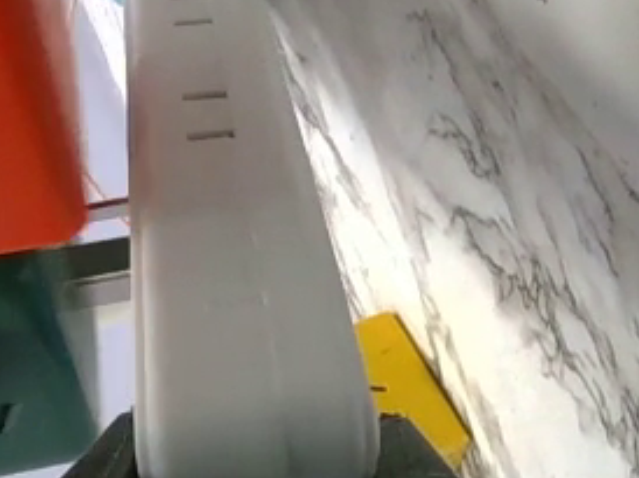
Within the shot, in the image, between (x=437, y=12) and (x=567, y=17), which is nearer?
(x=567, y=17)

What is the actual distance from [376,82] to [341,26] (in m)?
0.024

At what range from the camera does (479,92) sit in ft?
0.761

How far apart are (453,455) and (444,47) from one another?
151mm

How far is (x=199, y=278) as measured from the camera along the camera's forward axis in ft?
0.420

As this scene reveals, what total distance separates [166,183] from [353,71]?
168mm

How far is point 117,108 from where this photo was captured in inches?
29.89

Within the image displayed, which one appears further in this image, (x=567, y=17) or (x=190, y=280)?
(x=567, y=17)

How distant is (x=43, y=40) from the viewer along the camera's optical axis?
0.119 meters

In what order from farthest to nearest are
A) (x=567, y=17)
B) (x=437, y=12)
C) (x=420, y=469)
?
(x=437, y=12), (x=567, y=17), (x=420, y=469)

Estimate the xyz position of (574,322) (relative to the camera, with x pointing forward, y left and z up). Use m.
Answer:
(0.227, -0.064, -0.021)

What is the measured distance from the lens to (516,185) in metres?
0.232

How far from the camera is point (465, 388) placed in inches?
12.08

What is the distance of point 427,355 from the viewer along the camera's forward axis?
32.7 cm

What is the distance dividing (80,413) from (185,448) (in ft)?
0.202

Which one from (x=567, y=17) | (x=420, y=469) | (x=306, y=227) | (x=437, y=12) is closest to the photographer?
(x=420, y=469)

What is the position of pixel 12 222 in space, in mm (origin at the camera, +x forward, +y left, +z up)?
(130, 43, 2)

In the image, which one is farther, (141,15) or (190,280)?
(141,15)

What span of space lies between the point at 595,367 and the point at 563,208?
0.042m

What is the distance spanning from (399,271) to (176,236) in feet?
0.649

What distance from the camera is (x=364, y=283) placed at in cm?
36.5

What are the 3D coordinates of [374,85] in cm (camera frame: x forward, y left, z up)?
(29.1, -1.7, 4.7)

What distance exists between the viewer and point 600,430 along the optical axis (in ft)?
0.767
